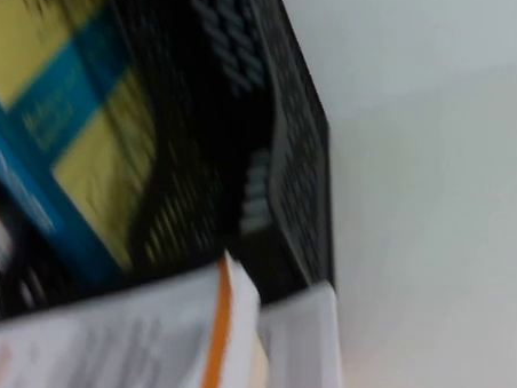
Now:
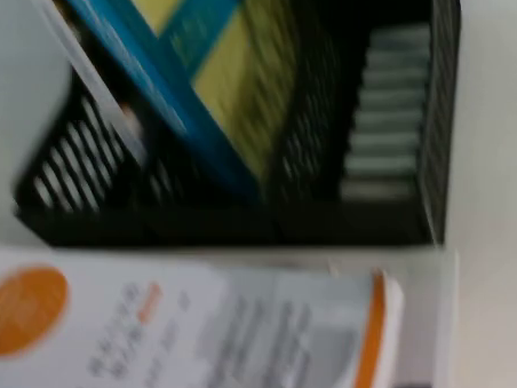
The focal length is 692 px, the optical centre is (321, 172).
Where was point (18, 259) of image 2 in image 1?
out of view
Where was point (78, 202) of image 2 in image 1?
out of view
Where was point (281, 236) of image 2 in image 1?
hidden
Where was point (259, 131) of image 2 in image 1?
hidden
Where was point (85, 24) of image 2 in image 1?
out of view
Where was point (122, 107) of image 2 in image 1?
out of view
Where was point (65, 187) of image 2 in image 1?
out of view
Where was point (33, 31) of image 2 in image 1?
out of view
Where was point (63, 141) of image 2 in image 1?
out of view
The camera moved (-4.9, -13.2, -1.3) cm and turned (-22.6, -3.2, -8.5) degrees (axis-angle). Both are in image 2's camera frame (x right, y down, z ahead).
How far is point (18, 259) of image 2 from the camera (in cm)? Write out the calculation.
Match in image 1: out of view, so can't triangulate
Depth by eye ≈ 36.1 cm
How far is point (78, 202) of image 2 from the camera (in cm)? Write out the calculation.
Match in image 1: out of view, so can't triangulate
Depth by eye ≈ 48.0 cm
